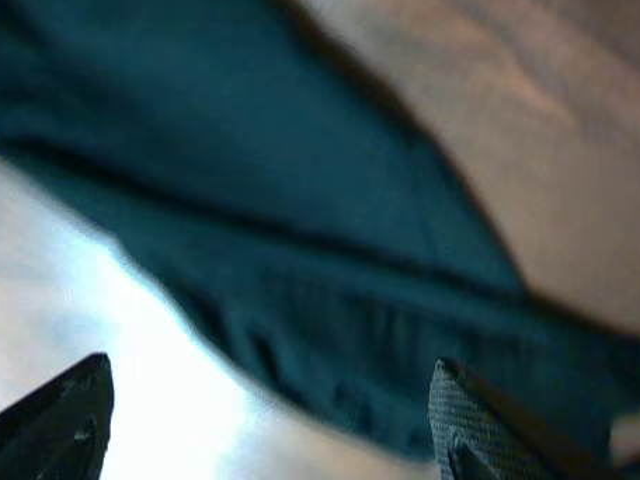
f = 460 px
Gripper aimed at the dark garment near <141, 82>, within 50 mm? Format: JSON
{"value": false}
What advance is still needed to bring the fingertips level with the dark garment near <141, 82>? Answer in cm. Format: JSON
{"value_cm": 10.8}
